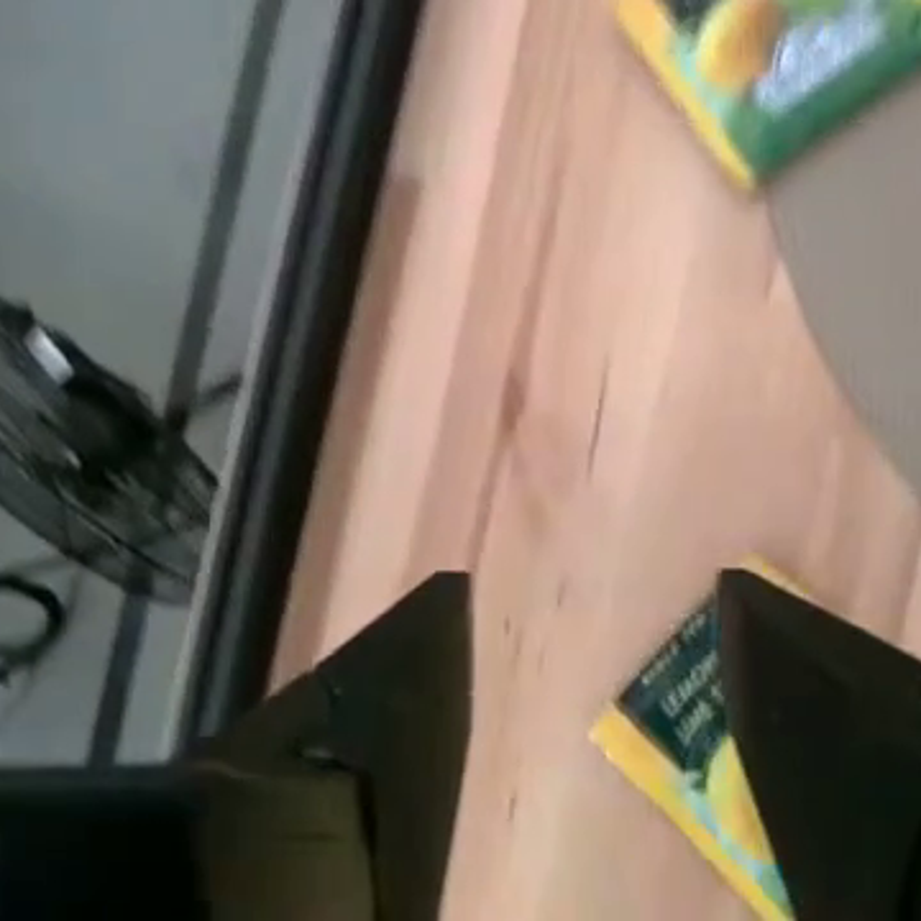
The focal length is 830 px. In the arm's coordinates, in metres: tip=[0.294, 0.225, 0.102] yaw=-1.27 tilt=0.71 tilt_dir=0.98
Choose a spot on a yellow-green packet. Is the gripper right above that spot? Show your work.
Yellow-green packet: pixel (661, 738)
Where the gripper would land: (777, 615)
Gap right in the image ≈ -0.030 m
Gap up in the image ≈ -0.030 m
Image right, in the arm's axes = (cos(yaw), sin(yaw)) = (cos(-1.27), sin(-1.27)) = (0.296, -0.955)
Image up, in the arm's axes = (-sin(yaw), cos(yaw)) = (0.955, 0.296)
Move = gap right · image right + gap up · image up = -0.030 · (0.296, -0.955) + (-0.030) · (0.955, 0.296) = (-0.038, 0.020) m
New position = tip + move = (0.294, 0.225) + (-0.038, 0.020) = (0.256, 0.245) m
Distance to move = √((-0.038)² + 0.020²) = 0.043 m
Lined up (within 0.02 m)? 0.043 ≥ 0.02, so no
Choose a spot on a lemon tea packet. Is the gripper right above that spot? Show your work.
Lemon tea packet: pixel (776, 67)
Where the gripper would land: (777, 615)
Gap right in the image ≈ 0.012 m
Gap up in the image ≈ 0.139 m
Image right, in the arm's axes = (cos(yaw), sin(yaw)) = (cos(-1.27), sin(-1.27)) = (0.296, -0.955)
Image up, in the arm's axes = (-sin(yaw), cos(yaw)) = (0.955, 0.296)
Move = gap right · image right + gap up · image up = 0.012 · (0.296, -0.955) + 0.139 · (0.955, 0.296) = (0.136, 0.030) m
New position = tip + move = (0.294, 0.225) + (0.136, 0.030) = (0.430, 0.255) m
Distance to move = √(0.136² + 0.030²) = 0.139 m
Lined up (within 0.02 m)? 0.139 ≥ 0.02, so no
